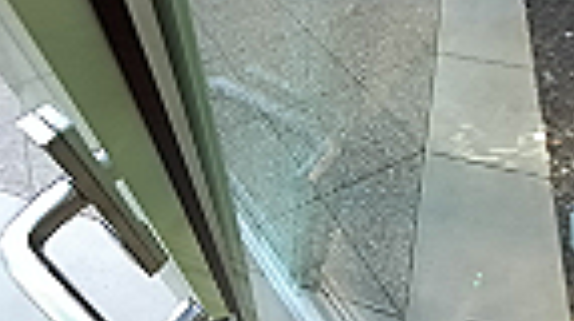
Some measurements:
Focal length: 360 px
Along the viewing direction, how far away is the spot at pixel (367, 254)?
Looks like 115cm.
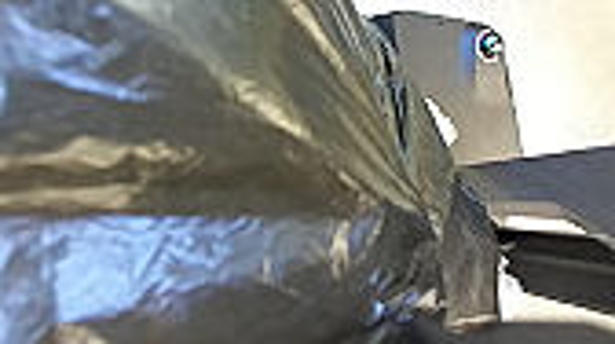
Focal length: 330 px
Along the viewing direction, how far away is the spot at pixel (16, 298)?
Looks like 9cm.
